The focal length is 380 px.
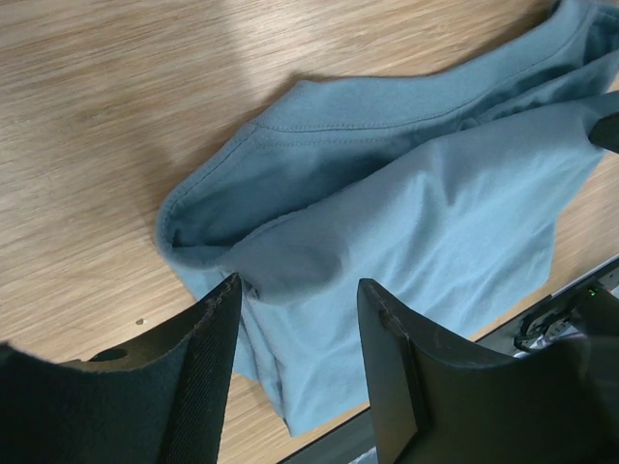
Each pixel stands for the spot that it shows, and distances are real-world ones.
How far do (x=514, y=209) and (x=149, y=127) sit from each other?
0.210 m

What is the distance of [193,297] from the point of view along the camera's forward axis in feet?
0.634

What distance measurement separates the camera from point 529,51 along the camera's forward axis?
192 mm

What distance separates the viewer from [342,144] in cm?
17.5

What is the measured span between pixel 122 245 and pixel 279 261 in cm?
6.7

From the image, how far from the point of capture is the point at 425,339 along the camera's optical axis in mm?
83

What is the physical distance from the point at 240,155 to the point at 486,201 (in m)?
0.125

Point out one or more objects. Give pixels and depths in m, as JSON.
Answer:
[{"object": "shirt", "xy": [406, 213], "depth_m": 0.176}]

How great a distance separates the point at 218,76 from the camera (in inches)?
5.51

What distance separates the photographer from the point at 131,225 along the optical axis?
15.8 centimetres

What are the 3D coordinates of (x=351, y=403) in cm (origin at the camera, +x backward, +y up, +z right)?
(-28.9, -12.9, 3.1)

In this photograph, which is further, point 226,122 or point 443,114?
point 443,114

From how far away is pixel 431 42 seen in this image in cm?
17.3

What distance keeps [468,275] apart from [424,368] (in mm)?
211

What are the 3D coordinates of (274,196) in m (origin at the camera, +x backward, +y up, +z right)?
(-0.175, 0.017, -0.017)

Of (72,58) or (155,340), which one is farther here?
(72,58)

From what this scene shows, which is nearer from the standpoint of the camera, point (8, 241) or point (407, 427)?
point (407, 427)

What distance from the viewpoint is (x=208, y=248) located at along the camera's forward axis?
17.0cm
